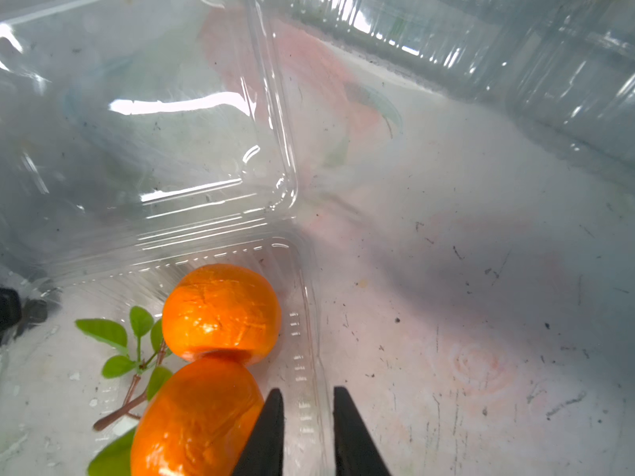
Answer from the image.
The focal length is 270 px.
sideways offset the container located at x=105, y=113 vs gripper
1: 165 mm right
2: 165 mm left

2

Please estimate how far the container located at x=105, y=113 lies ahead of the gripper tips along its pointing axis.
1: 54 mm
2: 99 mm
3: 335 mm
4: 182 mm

4

